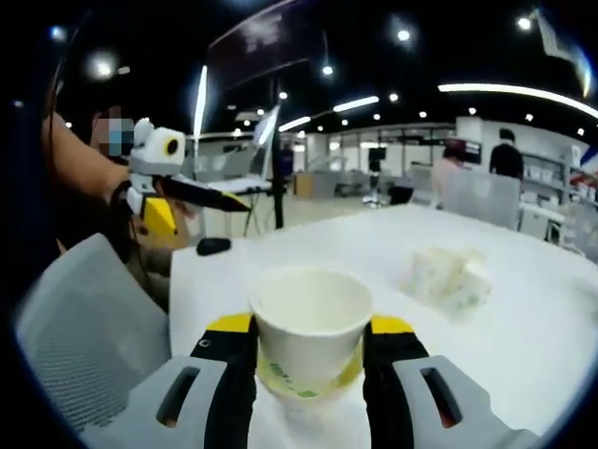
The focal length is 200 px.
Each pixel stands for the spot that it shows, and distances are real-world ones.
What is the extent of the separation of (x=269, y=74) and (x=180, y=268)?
62.2 cm

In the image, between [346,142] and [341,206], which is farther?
[346,142]

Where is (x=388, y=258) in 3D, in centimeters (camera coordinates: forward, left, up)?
(43.1, -20.8, -8.0)

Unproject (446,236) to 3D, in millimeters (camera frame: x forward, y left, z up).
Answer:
(538, -490, -40)

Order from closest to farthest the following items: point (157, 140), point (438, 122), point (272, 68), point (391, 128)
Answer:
point (157, 140)
point (272, 68)
point (438, 122)
point (391, 128)

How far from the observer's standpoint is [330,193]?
5623 mm

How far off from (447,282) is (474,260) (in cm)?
5.8

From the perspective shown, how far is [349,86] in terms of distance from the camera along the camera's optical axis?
11.480 ft

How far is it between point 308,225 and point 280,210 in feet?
0.514

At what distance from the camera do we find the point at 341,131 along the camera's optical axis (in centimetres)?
560.1

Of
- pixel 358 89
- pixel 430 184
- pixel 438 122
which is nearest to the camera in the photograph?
pixel 430 184

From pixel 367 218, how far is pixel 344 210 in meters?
3.680

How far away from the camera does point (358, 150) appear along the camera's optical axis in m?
5.579

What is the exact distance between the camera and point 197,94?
3271 mm

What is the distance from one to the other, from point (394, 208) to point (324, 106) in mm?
4821

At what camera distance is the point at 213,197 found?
28.2 centimetres

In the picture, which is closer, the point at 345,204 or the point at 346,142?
the point at 345,204

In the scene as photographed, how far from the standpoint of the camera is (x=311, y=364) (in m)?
0.080

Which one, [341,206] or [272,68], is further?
[341,206]

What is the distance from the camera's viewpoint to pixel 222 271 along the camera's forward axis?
0.395 m

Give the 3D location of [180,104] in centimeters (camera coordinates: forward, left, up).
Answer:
(354.1, 283.9, 283.4)

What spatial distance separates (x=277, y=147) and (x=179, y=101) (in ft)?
14.758

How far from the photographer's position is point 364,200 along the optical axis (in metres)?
5.268
